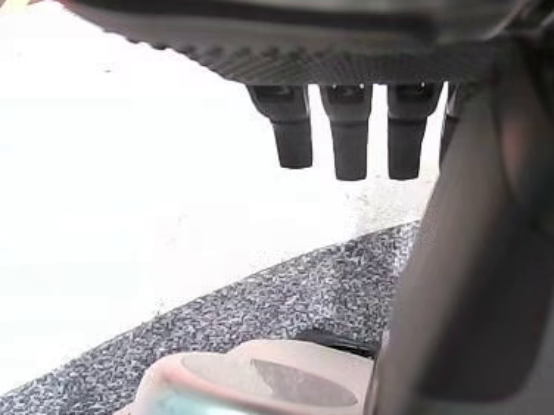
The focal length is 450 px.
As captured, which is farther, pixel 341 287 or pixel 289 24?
pixel 341 287

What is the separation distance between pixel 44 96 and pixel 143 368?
0.33 meters

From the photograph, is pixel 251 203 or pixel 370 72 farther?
pixel 251 203

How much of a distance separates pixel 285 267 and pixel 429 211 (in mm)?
430

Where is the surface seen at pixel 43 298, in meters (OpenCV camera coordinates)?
(-0.238, 0.094, 0.526)

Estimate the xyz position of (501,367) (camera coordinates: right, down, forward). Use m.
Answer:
(0.031, 0.022, 0.057)

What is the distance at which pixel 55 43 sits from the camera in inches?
23.10

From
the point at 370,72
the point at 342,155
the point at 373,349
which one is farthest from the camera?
the point at 373,349

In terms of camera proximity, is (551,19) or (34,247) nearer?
(551,19)

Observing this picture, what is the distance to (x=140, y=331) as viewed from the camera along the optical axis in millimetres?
504

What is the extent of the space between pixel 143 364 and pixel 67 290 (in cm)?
11.4

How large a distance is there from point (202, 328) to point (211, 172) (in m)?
0.17

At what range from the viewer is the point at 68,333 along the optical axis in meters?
0.51

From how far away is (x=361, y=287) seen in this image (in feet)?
1.56

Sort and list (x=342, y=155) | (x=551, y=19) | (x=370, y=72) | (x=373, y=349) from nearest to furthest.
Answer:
1. (x=551, y=19)
2. (x=370, y=72)
3. (x=342, y=155)
4. (x=373, y=349)

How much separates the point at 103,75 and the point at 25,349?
30.8 cm

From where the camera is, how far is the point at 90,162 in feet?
1.81

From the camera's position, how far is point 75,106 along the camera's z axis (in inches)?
22.29

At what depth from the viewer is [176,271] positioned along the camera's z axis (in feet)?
1.68

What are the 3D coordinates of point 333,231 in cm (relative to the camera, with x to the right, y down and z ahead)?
(6.4, 2.7, 49.4)

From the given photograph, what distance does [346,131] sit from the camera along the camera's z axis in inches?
7.21

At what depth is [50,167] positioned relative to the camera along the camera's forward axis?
556mm

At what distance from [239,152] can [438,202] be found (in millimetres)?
471
